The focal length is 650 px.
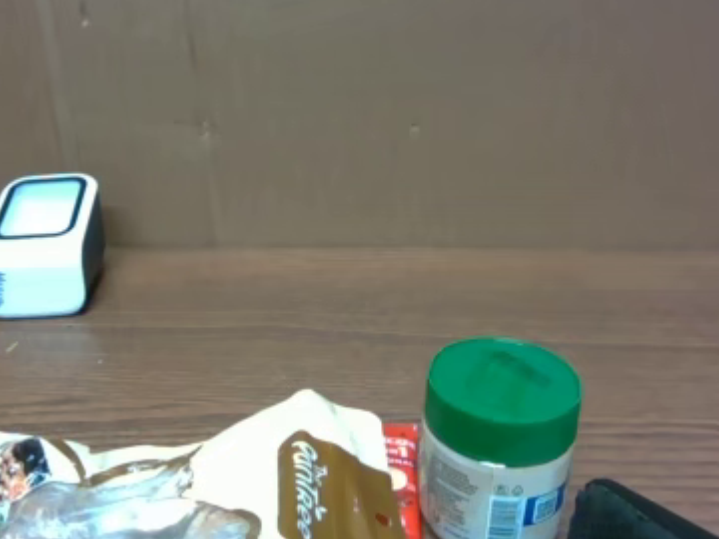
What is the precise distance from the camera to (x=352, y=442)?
0.31 metres

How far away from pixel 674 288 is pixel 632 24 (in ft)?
0.68

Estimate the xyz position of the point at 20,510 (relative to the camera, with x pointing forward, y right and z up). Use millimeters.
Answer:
(284, -159, -114)

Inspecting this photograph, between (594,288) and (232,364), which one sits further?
(594,288)

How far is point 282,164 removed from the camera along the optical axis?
59.4 centimetres

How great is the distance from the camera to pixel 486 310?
1.678 feet

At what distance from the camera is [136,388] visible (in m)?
0.42

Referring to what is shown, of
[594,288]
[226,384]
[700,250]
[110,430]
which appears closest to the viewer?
[110,430]

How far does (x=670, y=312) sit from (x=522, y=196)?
0.502 feet

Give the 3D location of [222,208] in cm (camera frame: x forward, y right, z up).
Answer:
(61.5, -13.3, 5.9)

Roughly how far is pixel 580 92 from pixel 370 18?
0.18 metres

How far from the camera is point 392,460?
1.125 feet

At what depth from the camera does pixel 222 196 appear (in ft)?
2.00

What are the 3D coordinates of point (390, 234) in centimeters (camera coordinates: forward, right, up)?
(61.5, 2.6, 3.2)

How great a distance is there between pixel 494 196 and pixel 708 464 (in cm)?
29.0

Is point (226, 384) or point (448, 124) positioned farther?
point (448, 124)

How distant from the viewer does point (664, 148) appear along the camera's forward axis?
0.57m

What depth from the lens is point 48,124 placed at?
592 mm

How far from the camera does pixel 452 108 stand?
0.56 meters

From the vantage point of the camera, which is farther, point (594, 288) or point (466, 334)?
point (594, 288)

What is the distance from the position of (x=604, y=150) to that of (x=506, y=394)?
14.05 inches

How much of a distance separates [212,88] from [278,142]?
7.6cm

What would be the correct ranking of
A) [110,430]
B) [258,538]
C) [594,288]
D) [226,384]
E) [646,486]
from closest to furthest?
[258,538] < [646,486] < [110,430] < [226,384] < [594,288]
